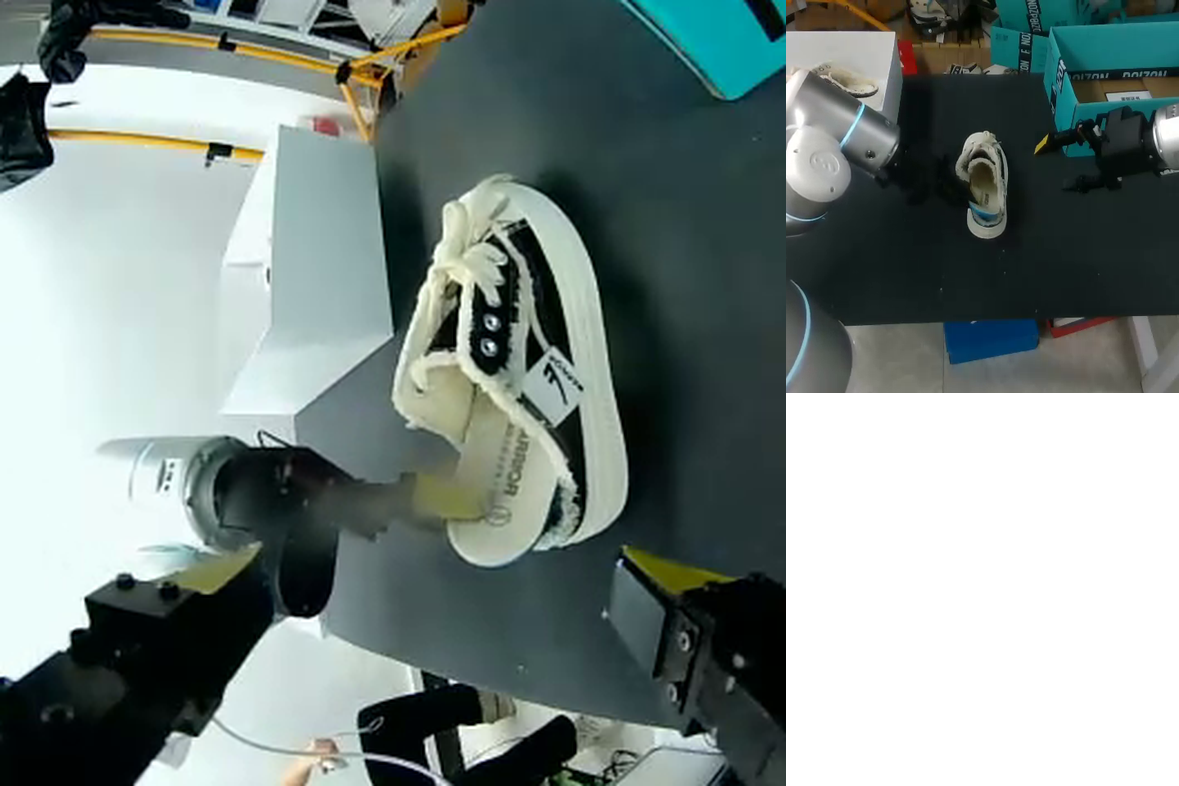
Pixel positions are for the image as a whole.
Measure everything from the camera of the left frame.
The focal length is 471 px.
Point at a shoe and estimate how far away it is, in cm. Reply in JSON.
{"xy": [513, 388], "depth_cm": 24.2}
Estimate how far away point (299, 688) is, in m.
1.450
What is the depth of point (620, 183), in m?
0.273
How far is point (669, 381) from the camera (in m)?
0.250
